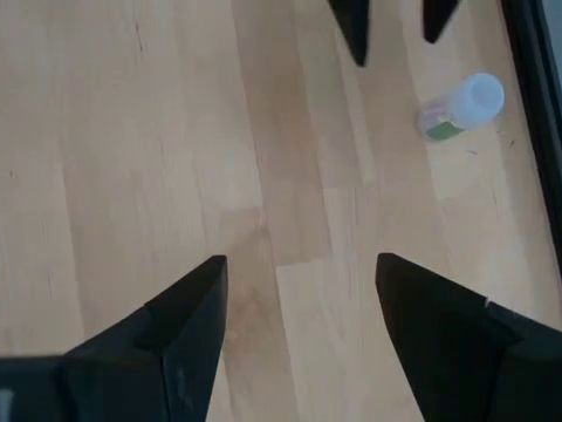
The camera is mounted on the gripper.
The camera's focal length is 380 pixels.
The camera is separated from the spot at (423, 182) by 31.6 cm.
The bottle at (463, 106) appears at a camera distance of 26.8 cm.
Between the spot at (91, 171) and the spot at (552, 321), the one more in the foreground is the spot at (91, 171).
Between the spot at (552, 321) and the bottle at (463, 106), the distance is 20.2 cm.
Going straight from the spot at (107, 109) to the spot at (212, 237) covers 12.4 cm.
